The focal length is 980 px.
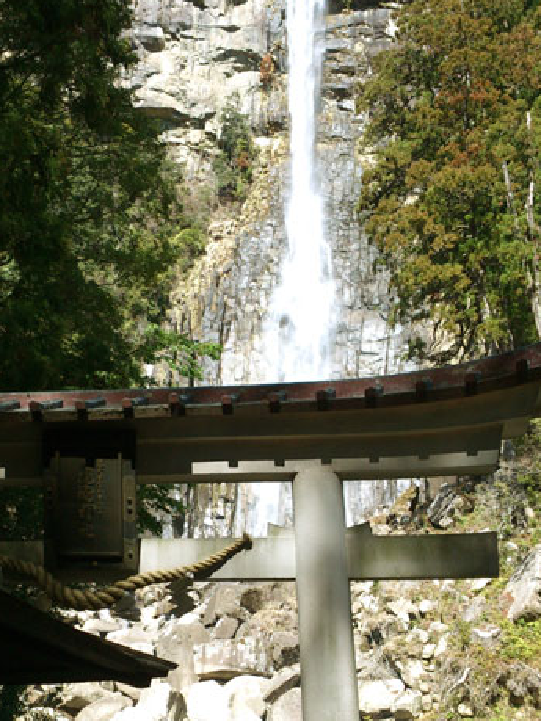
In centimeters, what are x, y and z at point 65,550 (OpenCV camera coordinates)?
(-101, 93, 471)

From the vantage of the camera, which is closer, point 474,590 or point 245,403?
point 245,403

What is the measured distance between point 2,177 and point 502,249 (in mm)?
11505

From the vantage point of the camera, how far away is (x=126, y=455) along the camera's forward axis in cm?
491

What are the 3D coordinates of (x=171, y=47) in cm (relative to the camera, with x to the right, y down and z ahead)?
(-326, -1017, 3318)

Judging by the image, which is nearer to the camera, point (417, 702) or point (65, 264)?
point (65, 264)

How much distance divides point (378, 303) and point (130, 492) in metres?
21.2

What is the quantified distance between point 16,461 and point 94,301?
13.2 feet

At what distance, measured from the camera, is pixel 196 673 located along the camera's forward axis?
15.8 m

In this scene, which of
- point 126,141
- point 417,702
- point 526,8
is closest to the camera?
point 126,141

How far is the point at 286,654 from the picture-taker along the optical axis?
54.4 ft

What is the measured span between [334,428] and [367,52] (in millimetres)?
27723

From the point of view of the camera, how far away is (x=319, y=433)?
5038mm

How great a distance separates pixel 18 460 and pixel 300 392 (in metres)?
1.56

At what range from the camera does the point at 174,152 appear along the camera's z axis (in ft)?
104

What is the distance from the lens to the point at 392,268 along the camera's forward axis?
23747mm

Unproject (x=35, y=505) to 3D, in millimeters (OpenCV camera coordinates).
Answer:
(-2196, 1352, 8988)

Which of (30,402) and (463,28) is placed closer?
(30,402)

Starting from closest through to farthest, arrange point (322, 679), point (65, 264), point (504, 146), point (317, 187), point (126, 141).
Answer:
1. point (322, 679)
2. point (65, 264)
3. point (126, 141)
4. point (504, 146)
5. point (317, 187)

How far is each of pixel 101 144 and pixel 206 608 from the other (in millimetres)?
10729

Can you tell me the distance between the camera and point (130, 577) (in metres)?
4.76

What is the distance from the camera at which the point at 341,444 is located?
5080mm

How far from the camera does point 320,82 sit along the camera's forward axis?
31.0 meters
